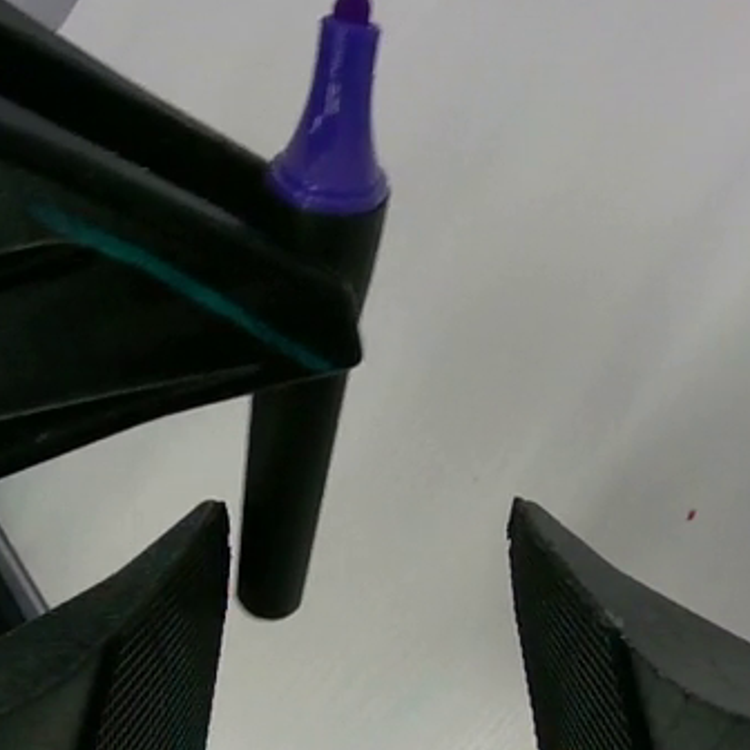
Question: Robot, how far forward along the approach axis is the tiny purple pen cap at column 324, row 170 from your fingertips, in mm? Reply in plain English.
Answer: The tiny purple pen cap at column 324, row 170 lies ahead of the gripper tips, along the gripper axis, by 9 mm.

